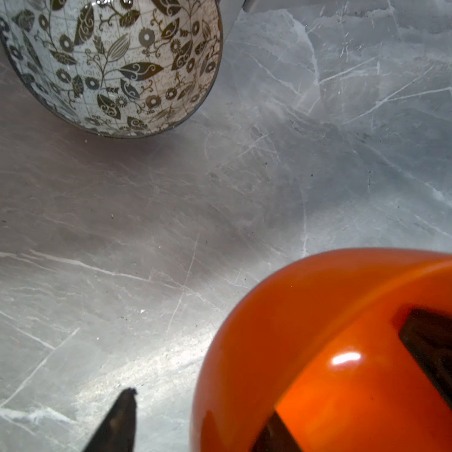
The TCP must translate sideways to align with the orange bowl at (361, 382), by 0.084 m to the right.
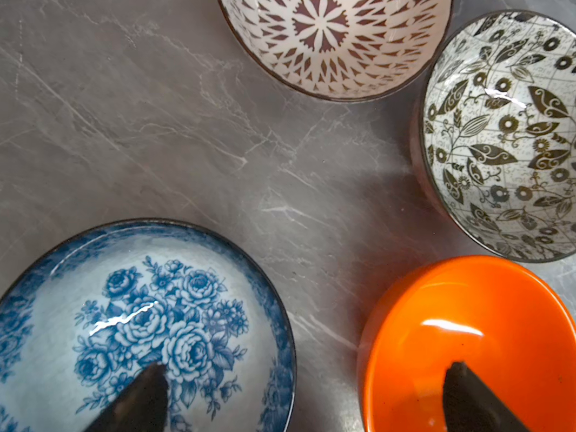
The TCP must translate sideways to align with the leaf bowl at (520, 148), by 0.131 m to the right.
